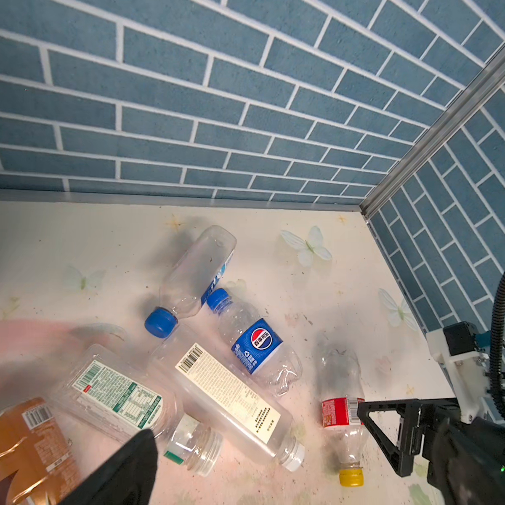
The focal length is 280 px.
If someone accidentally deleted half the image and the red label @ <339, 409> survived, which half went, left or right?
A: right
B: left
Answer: B
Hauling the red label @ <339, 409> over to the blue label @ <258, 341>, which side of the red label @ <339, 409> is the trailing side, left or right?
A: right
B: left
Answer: A
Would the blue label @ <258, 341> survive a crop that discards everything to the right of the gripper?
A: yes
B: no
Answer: A
